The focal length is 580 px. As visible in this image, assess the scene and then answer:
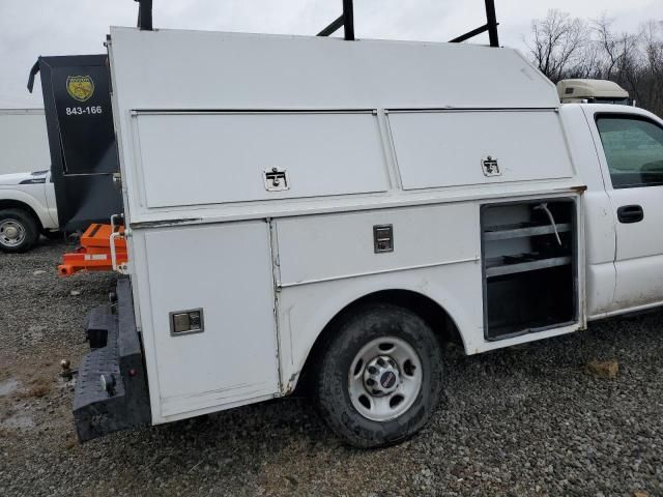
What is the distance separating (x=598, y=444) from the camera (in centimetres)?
333

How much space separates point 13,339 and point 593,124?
557 cm

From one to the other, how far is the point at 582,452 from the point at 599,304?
43.4 inches

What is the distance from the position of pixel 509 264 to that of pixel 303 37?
1929mm

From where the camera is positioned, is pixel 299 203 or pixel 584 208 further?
pixel 584 208

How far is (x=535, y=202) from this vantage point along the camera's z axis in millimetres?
3660

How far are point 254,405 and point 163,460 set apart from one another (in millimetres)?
745

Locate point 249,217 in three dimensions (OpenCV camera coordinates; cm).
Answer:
(-41, -15, 286)

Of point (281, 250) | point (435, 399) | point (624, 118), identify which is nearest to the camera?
point (281, 250)

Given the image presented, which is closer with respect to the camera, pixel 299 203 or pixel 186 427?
pixel 299 203

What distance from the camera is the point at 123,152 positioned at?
2793 mm

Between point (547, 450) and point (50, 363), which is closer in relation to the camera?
point (547, 450)

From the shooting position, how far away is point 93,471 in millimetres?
3285

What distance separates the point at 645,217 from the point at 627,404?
1327 millimetres

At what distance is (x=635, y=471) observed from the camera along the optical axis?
3068 mm

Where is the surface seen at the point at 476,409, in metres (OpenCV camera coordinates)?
(0.96, 1.07, 3.81)

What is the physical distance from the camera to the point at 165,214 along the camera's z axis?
8.95ft

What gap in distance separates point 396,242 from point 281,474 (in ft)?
4.71

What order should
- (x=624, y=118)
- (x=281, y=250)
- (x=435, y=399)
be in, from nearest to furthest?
(x=281, y=250)
(x=435, y=399)
(x=624, y=118)

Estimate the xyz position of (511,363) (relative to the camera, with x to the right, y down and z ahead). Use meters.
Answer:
(1.39, 0.90, 4.46)

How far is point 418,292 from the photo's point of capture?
3281mm

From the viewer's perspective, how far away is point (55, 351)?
5.30 metres

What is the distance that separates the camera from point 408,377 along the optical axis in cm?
343
